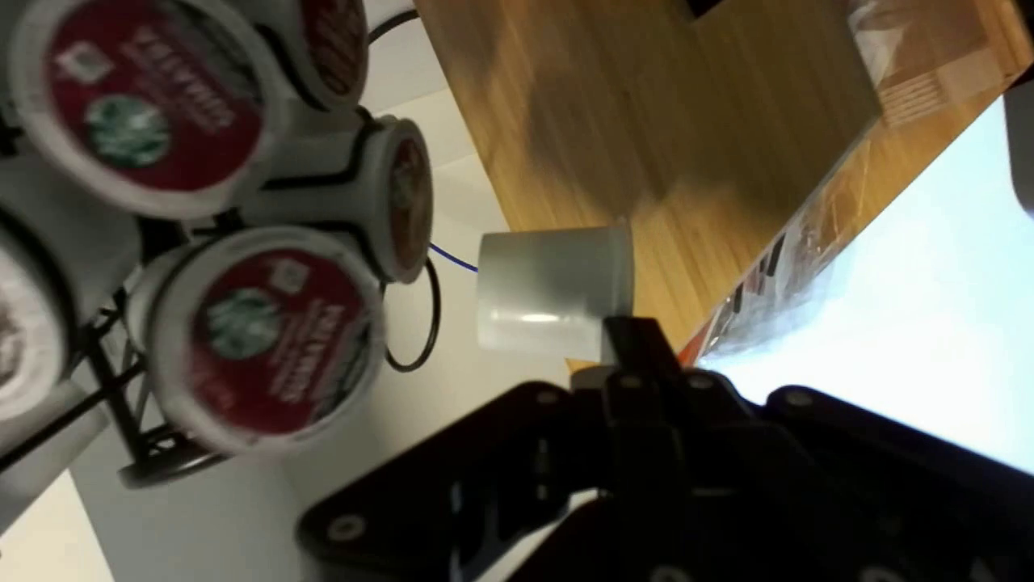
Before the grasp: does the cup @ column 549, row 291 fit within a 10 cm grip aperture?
yes
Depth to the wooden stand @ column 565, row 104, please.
roughly 25.7 cm
